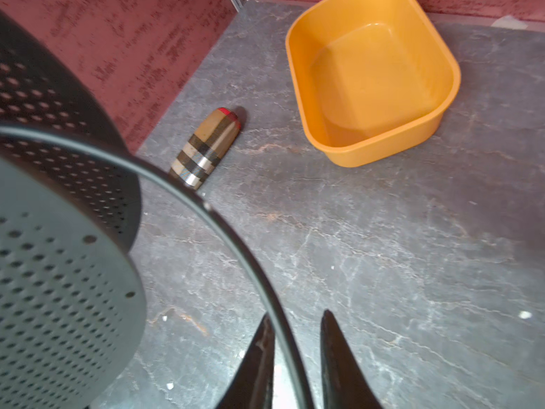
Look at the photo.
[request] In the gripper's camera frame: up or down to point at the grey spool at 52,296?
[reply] up
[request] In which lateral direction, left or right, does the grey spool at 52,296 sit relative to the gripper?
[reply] left
